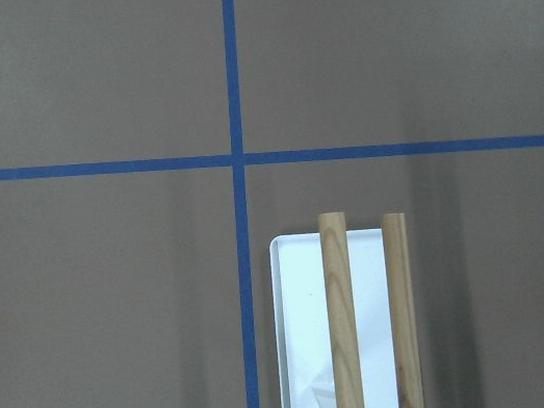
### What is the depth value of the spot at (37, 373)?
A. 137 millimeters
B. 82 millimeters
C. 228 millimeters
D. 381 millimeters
D.

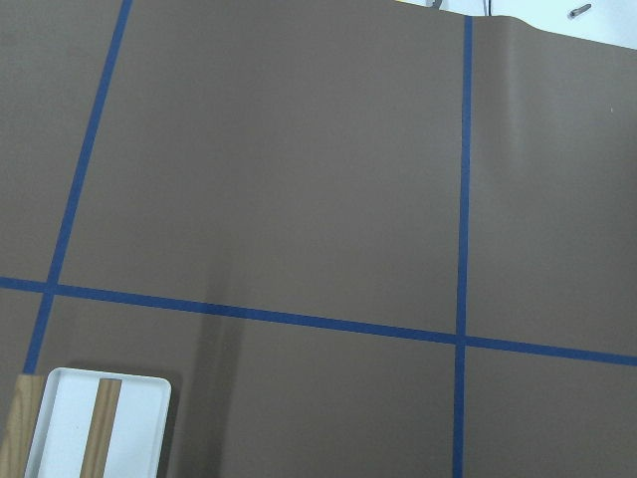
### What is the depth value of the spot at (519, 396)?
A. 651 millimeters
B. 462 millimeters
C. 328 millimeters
B.

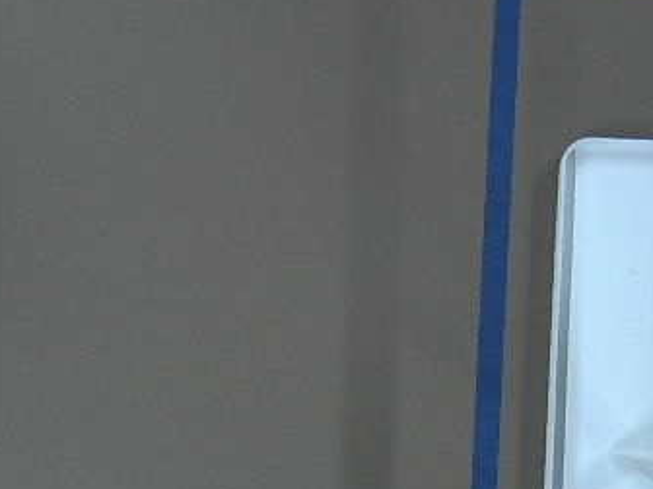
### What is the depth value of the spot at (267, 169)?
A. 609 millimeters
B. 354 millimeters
B.

